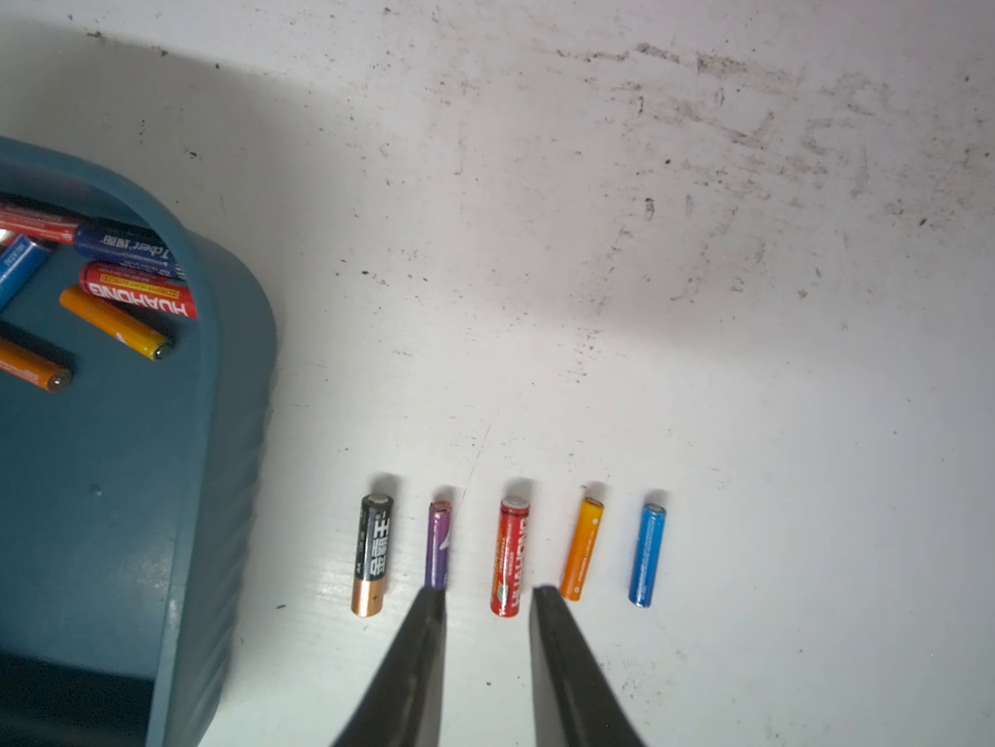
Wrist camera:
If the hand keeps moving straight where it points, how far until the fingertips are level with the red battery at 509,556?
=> Counting only the direction the gripper points, the red battery at 509,556 is ahead of the jaw tips by 2.7 inches.
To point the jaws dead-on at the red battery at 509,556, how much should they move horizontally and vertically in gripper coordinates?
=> The sideways and vertical offset from the gripper's axis to the red battery at 509,556 is 0.5 inches right and 2.4 inches down.
